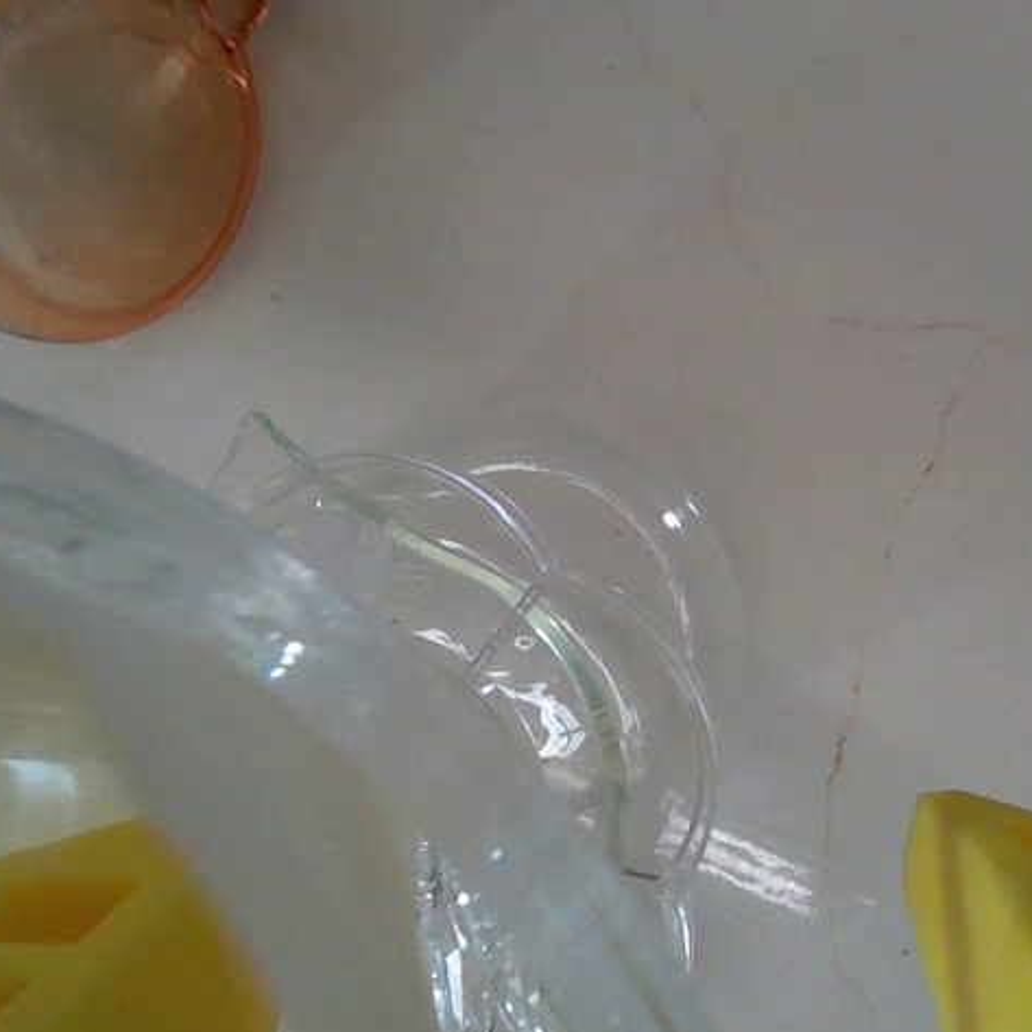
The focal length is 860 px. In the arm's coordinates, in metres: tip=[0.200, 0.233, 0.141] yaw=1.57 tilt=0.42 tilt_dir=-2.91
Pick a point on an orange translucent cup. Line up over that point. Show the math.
Orange translucent cup: at (101, 175)
Going straight down, the gripper lands at: (658, 623)
Error right in the picture ≈ -0.143 m
Error up in the picture ≈ 0.115 m
Picture right, in the arm's axes = (cos(yaw), sin(yaw)) = (cos(1.57), sin(1.57)) = (0.001, 1.000)
Picture up, in the arm's axes = (-sin(yaw), cos(yaw)) = (-1.000, 0.001)
Move = error right × picture right + error up × picture up = -0.143 × (0.001, 1.000) + 0.115 × (-1.000, 0.001) = (-0.115, -0.143) m
New position = tip + move = (0.200, 0.233) + (-0.115, -0.143) = (0.085, 0.090) m
Length of the move = √((-0.115)² + (-0.143)²) = 0.184 m
Lined up already (within 0.02 m)? 0.184 ≥ 0.02, so no
